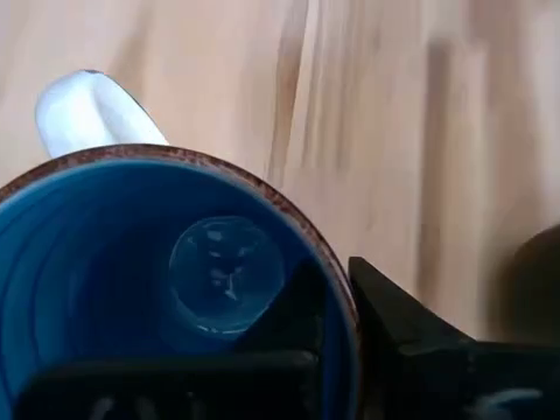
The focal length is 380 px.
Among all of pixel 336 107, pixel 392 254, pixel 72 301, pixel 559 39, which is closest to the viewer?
pixel 72 301

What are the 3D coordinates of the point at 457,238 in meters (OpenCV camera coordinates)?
(0.111, 0.018, 0.232)

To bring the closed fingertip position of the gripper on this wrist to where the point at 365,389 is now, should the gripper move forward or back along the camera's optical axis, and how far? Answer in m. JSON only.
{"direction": "back", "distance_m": 0.037}

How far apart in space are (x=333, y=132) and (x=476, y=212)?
4.15 inches

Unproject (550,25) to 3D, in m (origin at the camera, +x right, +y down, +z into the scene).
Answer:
(0.206, -0.141, 0.278)

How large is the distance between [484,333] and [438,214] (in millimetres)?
76

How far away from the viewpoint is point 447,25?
270 millimetres

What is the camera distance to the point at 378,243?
0.227m

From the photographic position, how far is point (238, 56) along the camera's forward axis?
9.83 inches

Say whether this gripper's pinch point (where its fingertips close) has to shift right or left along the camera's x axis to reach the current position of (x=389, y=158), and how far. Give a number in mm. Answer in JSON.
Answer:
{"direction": "right", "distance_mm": 56}

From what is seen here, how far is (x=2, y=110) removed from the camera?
0.750 ft

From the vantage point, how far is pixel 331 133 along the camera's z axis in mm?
242

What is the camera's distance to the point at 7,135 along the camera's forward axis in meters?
0.225

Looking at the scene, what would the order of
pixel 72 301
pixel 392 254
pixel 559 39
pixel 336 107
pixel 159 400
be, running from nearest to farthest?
pixel 159 400, pixel 72 301, pixel 392 254, pixel 336 107, pixel 559 39

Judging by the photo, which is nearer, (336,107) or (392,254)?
(392,254)

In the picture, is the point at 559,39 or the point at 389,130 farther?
the point at 559,39

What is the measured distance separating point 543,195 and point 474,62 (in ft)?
0.343

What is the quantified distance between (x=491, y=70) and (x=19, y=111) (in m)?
0.311

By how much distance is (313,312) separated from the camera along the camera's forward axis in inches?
2.83

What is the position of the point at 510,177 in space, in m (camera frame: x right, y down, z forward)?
(0.154, -0.021, 0.245)

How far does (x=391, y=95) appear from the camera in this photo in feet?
0.828

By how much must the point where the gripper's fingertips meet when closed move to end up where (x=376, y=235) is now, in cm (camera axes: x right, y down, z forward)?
(4.4, -0.4, 12.0)

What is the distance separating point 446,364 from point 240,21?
10.31 inches

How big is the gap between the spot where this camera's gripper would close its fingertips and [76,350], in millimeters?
77

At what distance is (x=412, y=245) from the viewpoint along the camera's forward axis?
0.750ft

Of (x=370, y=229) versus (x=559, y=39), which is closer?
(x=370, y=229)
